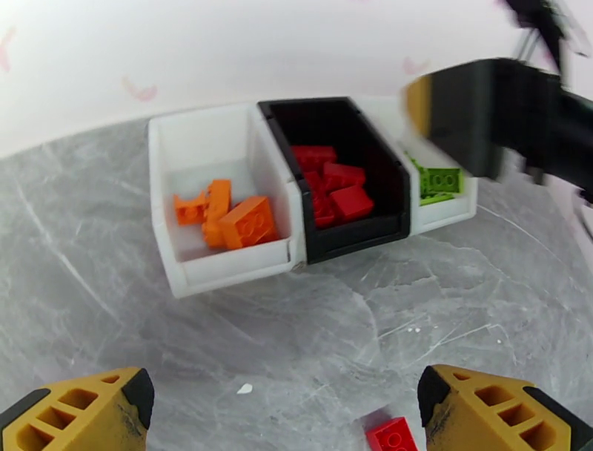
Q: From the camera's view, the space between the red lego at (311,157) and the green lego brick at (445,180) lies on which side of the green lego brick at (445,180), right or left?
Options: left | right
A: left
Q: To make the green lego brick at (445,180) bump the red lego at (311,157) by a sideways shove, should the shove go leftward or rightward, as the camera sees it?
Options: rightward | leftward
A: leftward
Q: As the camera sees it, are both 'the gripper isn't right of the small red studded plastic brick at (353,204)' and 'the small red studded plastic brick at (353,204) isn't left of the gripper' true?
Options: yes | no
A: yes
